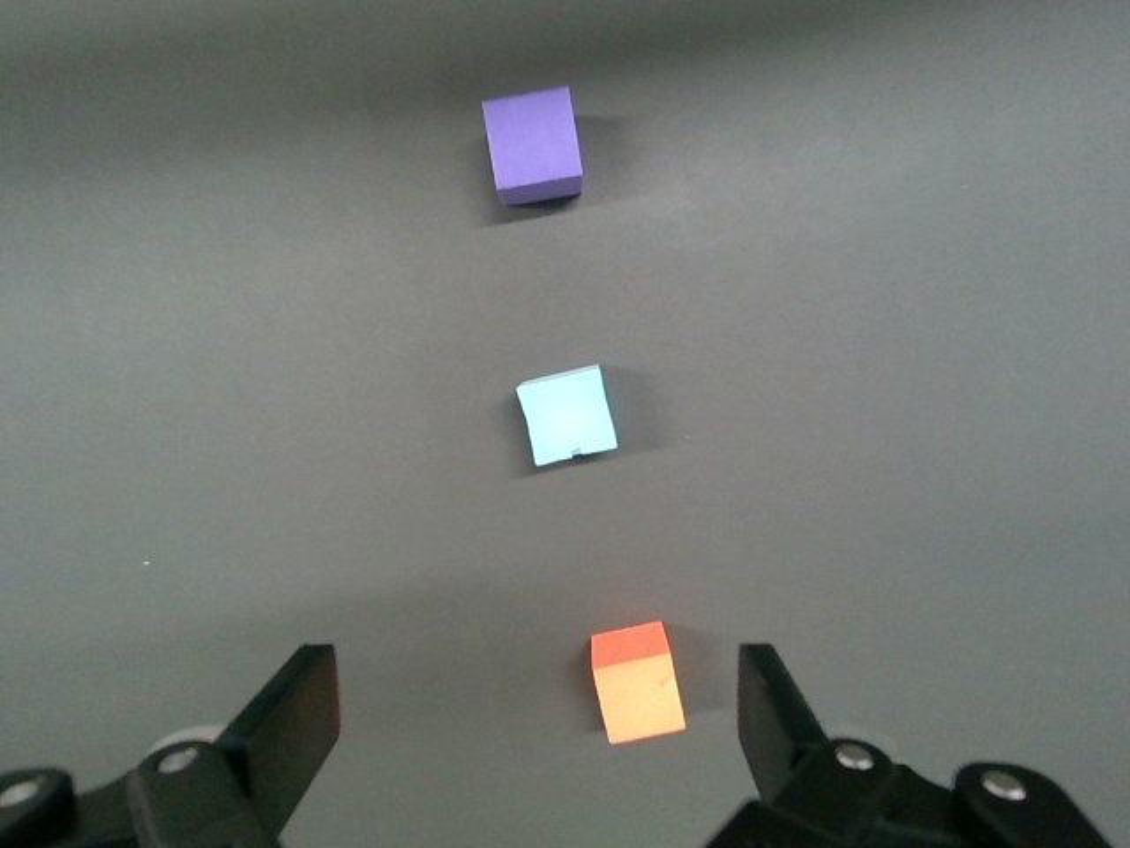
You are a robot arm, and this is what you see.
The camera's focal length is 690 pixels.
Question: Down or up in the picture: which way must the orange block at pixel (x=632, y=666) go to end up at the small light sky-blue foam cube at pixel (x=562, y=405)?
Answer: Up.

Question: Is the orange block at pixel (x=632, y=666) small enough across to fit between gripper fingers set to 0.095 meters?
Answer: Yes.

Question: Does the small light sky-blue foam cube at pixel (x=562, y=405) have a width larger than 0.1 meters?
Answer: No.

